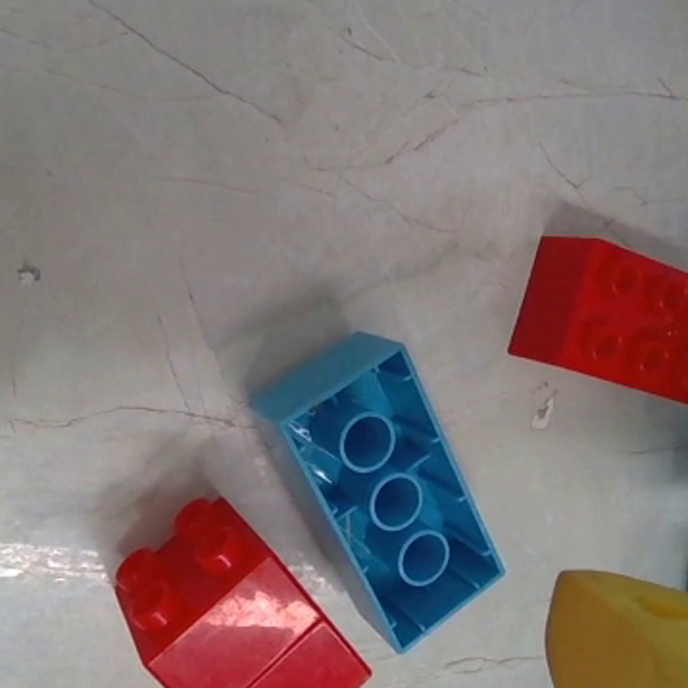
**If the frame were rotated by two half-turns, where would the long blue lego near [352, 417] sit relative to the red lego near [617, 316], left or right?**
left

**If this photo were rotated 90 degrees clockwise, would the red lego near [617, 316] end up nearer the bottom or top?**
bottom

